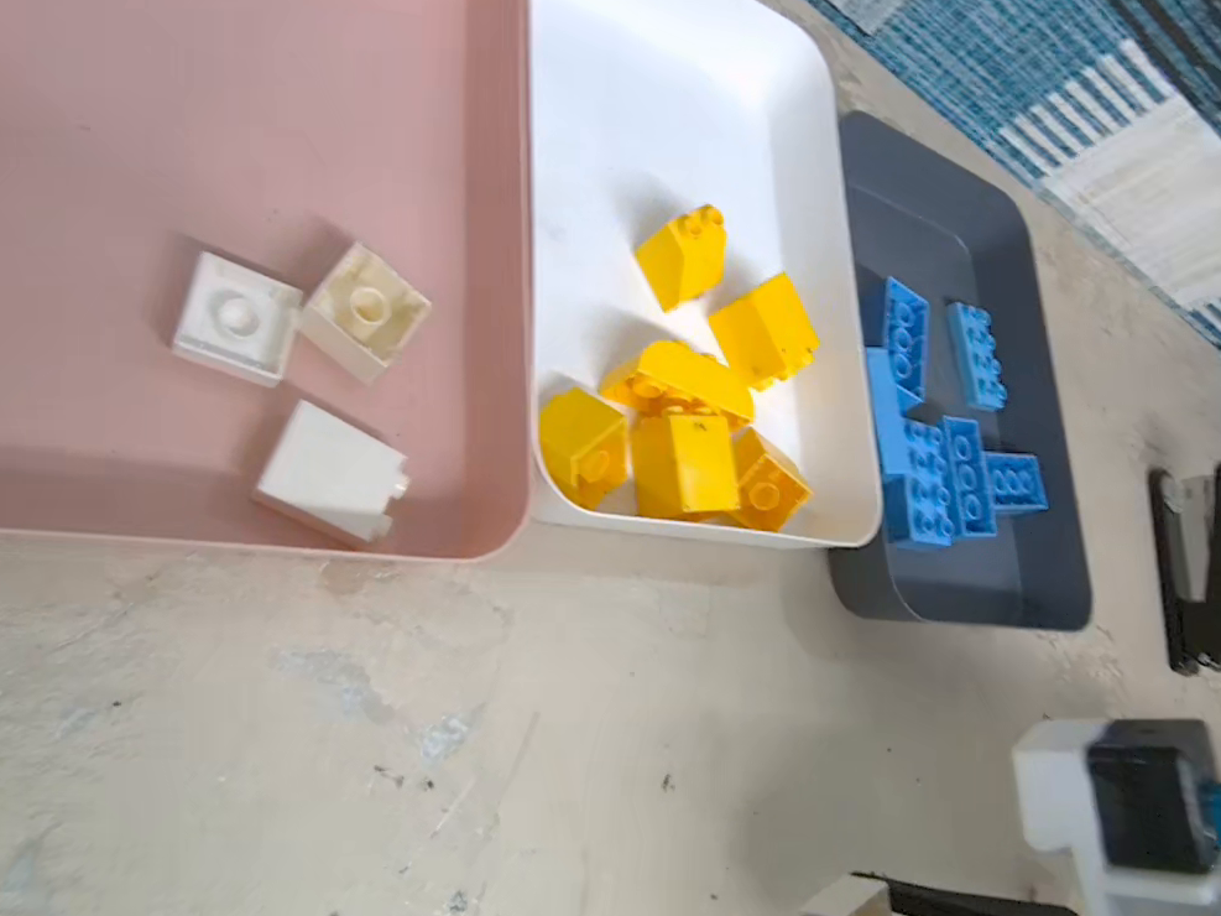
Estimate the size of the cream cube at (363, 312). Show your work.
Physical size ≈ 3.6 cm
Opposite edges: (329, 355), (396, 273)
Size in pixels = sqrt((396 - 329)^2 + (355 - 273)^2) = 106 px
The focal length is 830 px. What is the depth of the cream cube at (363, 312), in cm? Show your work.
Depth = focal length * physical size / size in pixels = 830 * 3.6 / 106 = 28.2 cm
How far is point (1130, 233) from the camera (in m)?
0.741
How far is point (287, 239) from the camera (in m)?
0.300
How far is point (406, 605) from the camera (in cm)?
29.6
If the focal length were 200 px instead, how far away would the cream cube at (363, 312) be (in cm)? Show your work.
Depth = focal length * physical size / size in pixels = 200 * 3.6 / 106 = 6.8 cm
